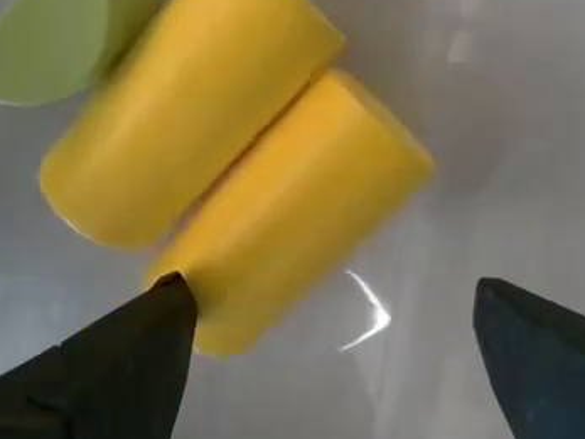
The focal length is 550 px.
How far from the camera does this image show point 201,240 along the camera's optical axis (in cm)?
11.4

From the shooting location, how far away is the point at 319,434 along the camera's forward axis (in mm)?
166

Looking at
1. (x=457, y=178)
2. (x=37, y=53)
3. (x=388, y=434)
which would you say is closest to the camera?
(x=37, y=53)

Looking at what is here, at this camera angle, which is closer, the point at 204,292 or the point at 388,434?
the point at 204,292

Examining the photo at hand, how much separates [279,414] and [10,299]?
8.4cm

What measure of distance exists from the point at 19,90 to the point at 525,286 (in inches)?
4.99

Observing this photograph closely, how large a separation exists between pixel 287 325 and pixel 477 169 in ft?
0.213

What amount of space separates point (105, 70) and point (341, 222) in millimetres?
54

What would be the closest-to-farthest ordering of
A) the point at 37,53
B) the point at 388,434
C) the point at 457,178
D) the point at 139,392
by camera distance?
the point at 139,392, the point at 37,53, the point at 457,178, the point at 388,434

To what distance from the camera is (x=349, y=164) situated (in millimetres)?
103

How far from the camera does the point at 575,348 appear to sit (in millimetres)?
76

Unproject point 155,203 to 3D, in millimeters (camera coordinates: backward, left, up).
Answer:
(-113, 28, 3)

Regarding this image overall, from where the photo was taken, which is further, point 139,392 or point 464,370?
point 464,370

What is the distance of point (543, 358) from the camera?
83 mm

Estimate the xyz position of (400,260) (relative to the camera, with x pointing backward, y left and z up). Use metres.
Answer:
(-0.142, -0.028, -0.011)

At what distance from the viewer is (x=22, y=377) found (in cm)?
6.6

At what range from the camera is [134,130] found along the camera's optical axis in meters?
0.104

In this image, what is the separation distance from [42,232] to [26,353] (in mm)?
41

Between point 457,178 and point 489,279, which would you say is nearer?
point 489,279

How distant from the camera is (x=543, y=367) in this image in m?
0.084

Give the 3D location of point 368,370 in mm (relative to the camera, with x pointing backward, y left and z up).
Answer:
(-156, -22, -43)

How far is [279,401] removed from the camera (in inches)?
6.39

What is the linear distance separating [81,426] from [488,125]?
0.106 metres
